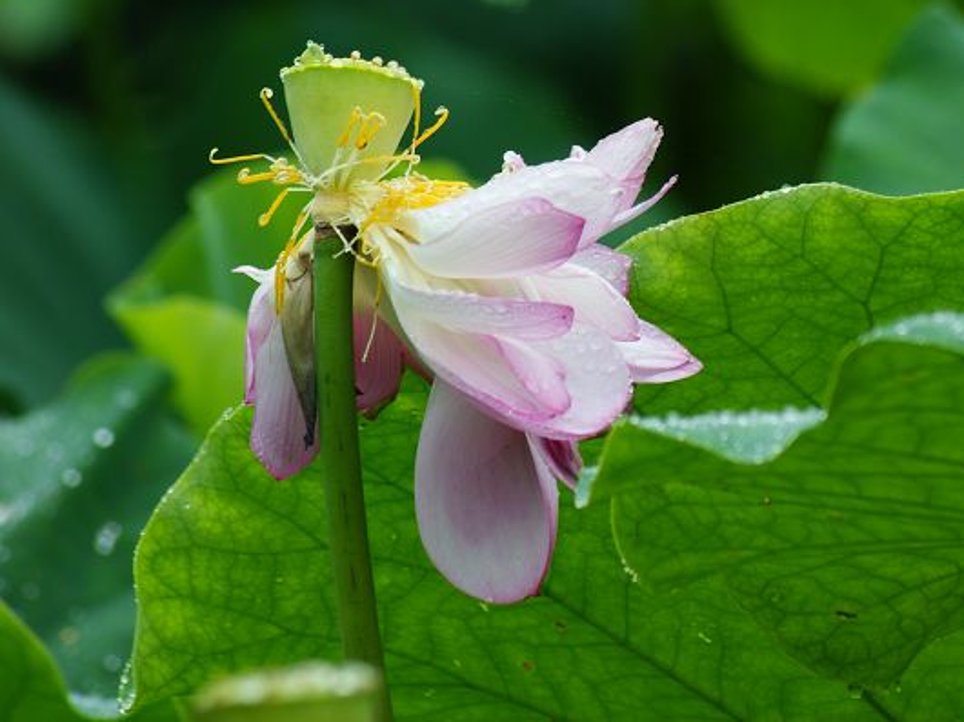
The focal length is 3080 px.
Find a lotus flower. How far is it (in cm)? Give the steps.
Pixel: (470, 331)
Edge pixels: (404, 75), (524, 593)
Apparent size = √((524 − 404)² + (593 − 75)²) = 532 px
Actual size ≈ 12.8 cm
Distance from the camera = focal length × actual size ÷ apparent size = 3080 × 12.8 ÷ 532 = 74.1 cm
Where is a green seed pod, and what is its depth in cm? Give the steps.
Pixel: (348, 113)
Edge pixels: (315, 42), (364, 179)
Apparent size = √((364 − 315)² + (179 − 42)²) = 145 px
Actual size ≈ 3.5 cm
Distance from the camera = focal length × actual size ÷ apparent size = 3080 × 3.5 ÷ 145 = 74.3 cm
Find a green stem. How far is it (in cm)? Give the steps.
Pixel: (342, 451)
Edge pixels: (321, 226), (386, 721)
Apparent size = √((386 − 321)² + (721 − 226)²) = 499 px
Actual size ≈ 11.5 cm
Distance from the camera = focal length × actual size ÷ apparent size = 3080 × 11.5 ÷ 499 = 71.0 cm
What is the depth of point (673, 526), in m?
0.791
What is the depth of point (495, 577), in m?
0.743
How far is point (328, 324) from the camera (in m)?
0.717
